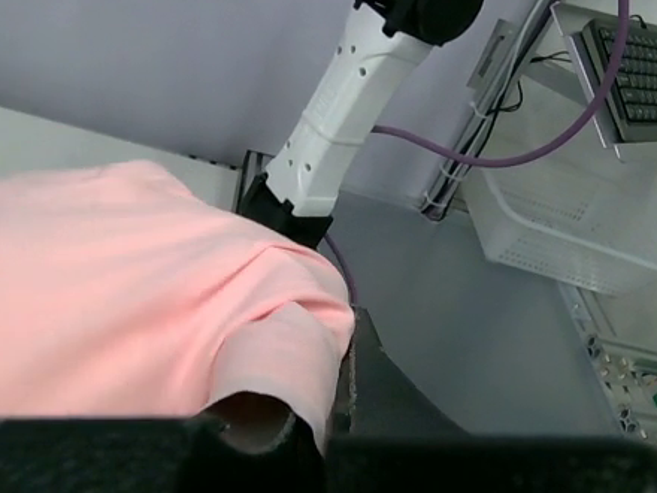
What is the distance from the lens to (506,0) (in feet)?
2.459

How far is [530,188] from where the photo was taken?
100.7 cm

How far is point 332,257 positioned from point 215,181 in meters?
0.197

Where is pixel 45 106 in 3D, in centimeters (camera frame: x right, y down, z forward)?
(-39.3, -19.4, 83.3)

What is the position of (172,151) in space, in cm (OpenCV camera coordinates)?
(-23.0, -14.1, 88.1)

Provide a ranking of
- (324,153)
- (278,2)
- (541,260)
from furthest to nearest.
1. (541,260)
2. (278,2)
3. (324,153)

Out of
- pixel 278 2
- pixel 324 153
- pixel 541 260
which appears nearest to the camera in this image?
pixel 324 153

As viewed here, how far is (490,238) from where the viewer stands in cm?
86.4

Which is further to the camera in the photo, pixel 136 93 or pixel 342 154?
pixel 136 93

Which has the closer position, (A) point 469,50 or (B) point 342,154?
(B) point 342,154

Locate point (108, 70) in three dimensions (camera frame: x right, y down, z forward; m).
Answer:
(-0.295, -0.236, 0.802)

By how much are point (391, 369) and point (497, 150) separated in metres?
0.886

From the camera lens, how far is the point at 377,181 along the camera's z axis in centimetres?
92.9

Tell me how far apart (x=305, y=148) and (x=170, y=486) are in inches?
19.86

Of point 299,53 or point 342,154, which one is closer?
point 342,154

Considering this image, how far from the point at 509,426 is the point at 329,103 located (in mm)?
419

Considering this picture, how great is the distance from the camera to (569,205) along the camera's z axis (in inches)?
40.66

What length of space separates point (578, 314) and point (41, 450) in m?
0.924

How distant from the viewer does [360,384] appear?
0.302 ft

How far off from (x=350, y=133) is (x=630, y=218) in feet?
2.348

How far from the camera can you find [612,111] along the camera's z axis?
0.618m

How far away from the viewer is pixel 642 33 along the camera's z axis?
2.368 ft

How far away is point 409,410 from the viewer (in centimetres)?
8.1
